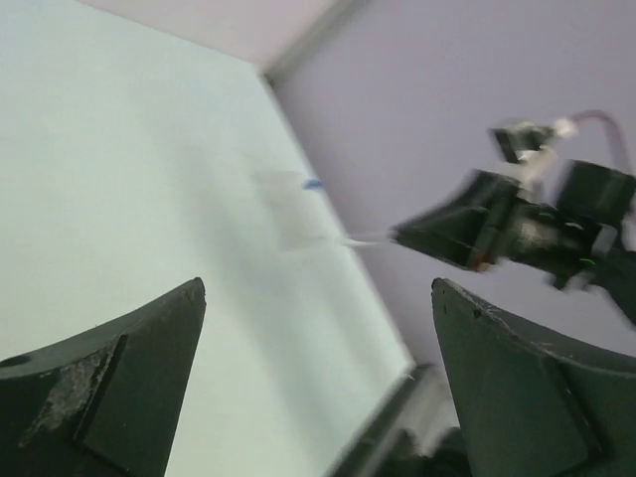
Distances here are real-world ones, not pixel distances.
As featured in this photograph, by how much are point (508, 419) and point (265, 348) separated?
42.7 cm

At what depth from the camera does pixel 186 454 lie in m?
0.36

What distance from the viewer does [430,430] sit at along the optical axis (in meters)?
0.69

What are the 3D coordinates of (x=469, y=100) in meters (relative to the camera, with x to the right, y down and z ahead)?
(0.269, -0.256, 0.701)

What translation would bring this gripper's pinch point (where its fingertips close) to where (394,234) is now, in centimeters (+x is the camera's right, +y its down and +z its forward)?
(7.9, -2.6, 26.5)

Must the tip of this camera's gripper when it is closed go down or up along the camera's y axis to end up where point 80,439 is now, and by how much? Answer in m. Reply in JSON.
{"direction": "down", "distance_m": 0.020}

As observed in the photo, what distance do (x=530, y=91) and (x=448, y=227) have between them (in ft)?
1.36

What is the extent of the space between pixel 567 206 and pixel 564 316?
0.39 meters

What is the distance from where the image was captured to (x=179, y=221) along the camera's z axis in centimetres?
47.9

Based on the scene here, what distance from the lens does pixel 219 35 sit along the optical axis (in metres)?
0.70

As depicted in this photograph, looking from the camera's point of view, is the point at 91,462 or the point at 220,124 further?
the point at 220,124

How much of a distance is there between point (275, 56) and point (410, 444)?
80.2cm

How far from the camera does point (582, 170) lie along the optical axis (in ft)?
1.26

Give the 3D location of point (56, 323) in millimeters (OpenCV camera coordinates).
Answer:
(-225, 69, 326)

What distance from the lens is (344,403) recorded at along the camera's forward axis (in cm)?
55.4

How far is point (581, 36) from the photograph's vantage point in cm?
60.4

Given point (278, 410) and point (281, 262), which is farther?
point (281, 262)

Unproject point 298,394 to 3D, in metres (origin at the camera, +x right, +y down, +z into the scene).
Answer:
(-0.029, 0.196, 0.498)

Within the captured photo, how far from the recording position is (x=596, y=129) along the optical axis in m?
0.62

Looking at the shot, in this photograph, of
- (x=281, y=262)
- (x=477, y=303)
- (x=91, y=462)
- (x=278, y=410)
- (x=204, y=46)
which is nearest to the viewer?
(x=91, y=462)

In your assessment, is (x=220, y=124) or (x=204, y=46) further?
(x=204, y=46)

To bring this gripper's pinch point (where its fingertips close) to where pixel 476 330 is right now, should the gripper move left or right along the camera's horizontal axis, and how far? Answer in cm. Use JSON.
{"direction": "right", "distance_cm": 4.4}

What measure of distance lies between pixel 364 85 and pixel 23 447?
0.83 metres

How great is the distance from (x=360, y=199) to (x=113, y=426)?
0.78 meters

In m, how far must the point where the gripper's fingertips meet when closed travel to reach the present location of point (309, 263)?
0.50

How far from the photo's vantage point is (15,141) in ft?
1.22

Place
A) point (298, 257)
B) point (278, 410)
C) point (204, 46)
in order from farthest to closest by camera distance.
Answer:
point (204, 46)
point (298, 257)
point (278, 410)
